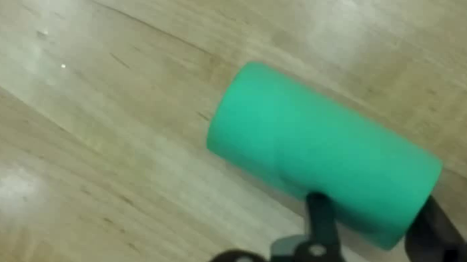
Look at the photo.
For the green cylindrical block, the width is 0.035 meters.
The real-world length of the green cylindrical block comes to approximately 0.075 meters.
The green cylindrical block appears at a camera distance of 0.161 meters.
